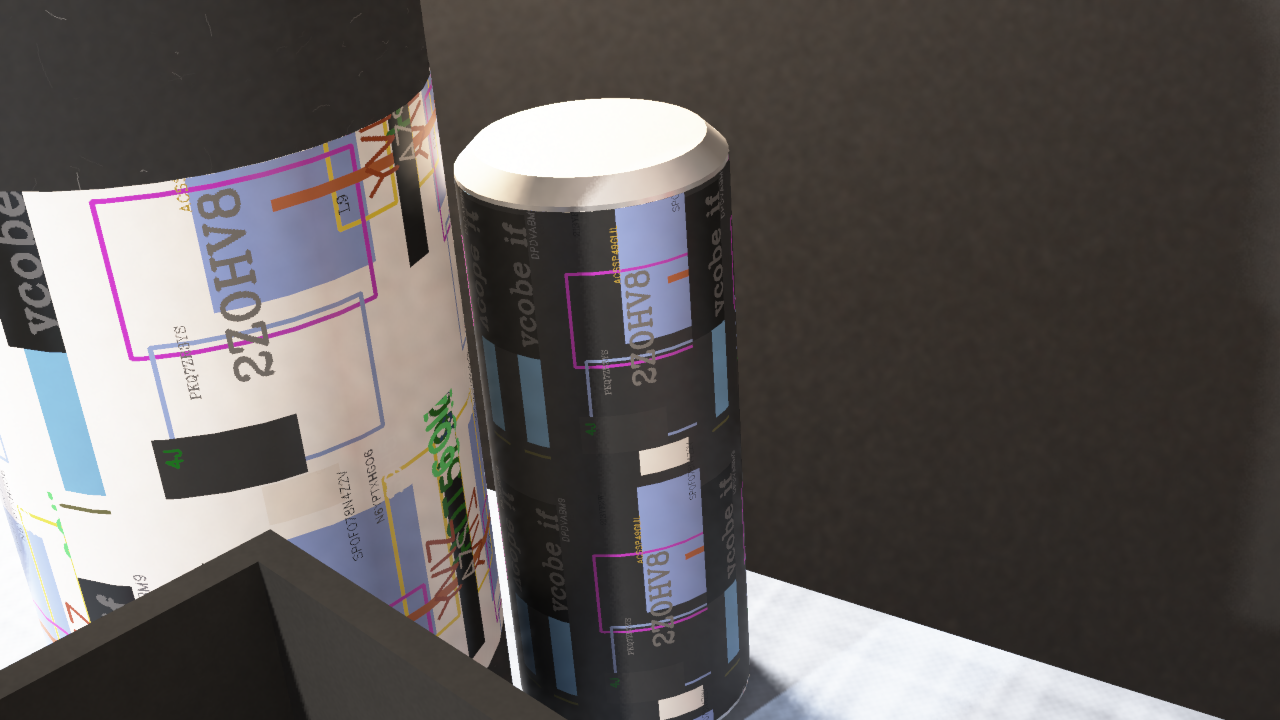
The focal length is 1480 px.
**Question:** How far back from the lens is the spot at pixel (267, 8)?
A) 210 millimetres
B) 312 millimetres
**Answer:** A) 210 millimetres

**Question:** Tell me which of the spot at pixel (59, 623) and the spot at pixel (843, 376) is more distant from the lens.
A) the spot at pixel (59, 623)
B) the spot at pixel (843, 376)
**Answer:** B) the spot at pixel (843, 376)

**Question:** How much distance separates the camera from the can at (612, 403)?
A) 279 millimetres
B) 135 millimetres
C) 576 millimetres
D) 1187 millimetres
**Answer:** A) 279 millimetres

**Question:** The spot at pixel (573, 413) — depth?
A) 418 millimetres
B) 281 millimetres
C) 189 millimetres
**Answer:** B) 281 millimetres

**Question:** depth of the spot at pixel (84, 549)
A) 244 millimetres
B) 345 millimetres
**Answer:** A) 244 millimetres

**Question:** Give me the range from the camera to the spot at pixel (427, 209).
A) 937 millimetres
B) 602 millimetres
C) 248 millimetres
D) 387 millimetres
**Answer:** C) 248 millimetres

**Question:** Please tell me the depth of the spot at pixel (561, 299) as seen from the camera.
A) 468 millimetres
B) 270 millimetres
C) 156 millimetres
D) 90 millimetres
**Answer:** B) 270 millimetres

